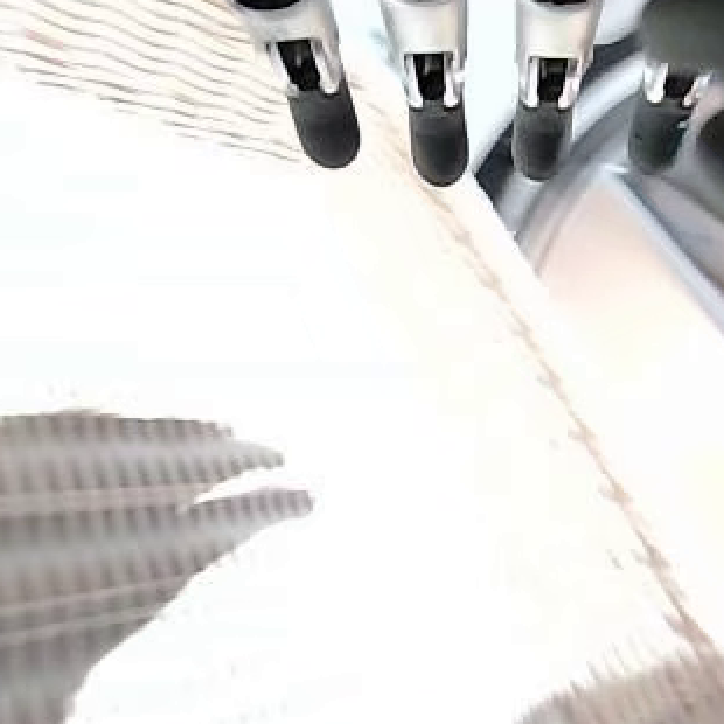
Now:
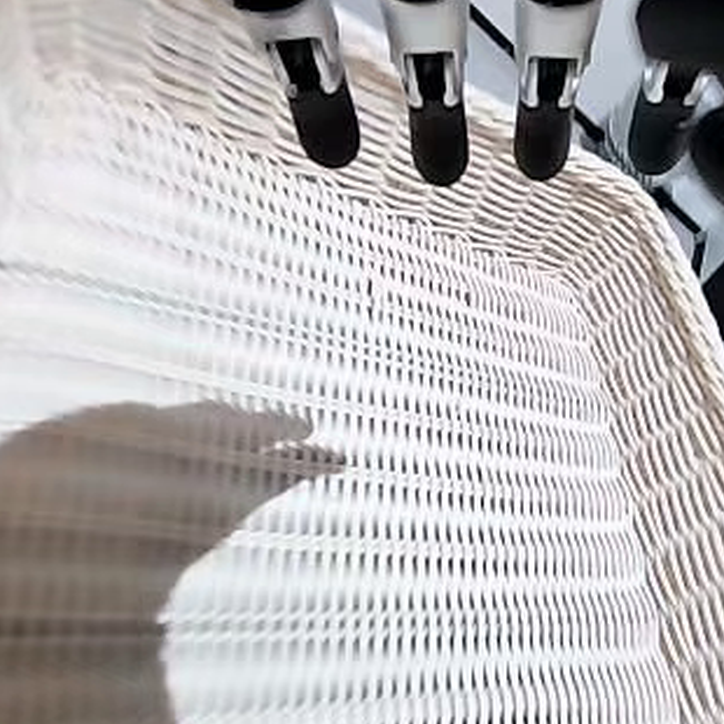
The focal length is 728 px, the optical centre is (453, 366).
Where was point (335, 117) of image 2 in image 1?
on the gripper
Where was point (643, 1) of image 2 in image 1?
on the gripper
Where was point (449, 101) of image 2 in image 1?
on the gripper
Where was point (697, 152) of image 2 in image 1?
on the gripper
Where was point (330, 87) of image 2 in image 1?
on the gripper
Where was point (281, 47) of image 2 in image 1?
on the gripper
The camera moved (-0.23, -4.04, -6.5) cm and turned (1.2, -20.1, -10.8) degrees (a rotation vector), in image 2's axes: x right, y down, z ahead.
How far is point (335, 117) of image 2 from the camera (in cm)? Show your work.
Same point in image 1: it moves with the camera, so can't triangulate
Depth by eye ≈ 15.3 cm
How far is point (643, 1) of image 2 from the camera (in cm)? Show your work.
Same point in image 1: it moves with the camera, so can't triangulate
Depth by eye ≈ 6.7 cm
